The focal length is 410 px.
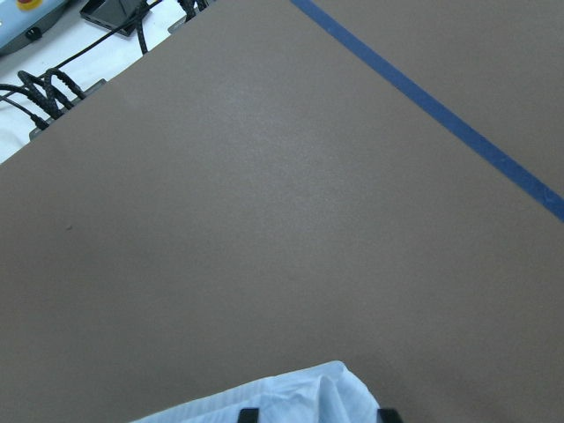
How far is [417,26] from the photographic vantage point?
268mm

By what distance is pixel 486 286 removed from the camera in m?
0.203

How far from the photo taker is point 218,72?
11.11 inches

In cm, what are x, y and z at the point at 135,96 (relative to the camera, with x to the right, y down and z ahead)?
(-10.4, -8.0, 28.7)

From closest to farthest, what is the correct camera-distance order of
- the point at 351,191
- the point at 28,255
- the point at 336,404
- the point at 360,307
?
the point at 336,404
the point at 360,307
the point at 351,191
the point at 28,255

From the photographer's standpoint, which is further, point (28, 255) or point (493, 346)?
point (28, 255)

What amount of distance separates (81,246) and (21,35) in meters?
0.338

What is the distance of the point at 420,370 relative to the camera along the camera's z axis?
0.195m

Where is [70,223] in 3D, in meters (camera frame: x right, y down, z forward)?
(-0.135, 0.008, 0.258)

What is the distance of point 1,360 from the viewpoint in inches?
9.17

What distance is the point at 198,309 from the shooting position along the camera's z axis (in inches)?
8.82

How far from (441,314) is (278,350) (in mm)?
83

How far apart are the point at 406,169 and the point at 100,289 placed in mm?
191

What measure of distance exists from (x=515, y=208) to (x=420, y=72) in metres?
0.101

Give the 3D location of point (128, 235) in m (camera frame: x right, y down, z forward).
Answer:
(-0.094, 0.016, 0.248)

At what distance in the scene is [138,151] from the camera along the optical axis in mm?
270

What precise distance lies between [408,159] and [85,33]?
40.1 centimetres

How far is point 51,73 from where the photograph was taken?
33.2cm

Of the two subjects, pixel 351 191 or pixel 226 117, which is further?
pixel 226 117

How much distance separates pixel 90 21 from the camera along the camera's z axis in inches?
18.05

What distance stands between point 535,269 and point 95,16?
1.598 ft

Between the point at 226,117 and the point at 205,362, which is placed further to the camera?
the point at 226,117

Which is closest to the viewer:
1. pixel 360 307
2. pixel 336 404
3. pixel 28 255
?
pixel 336 404
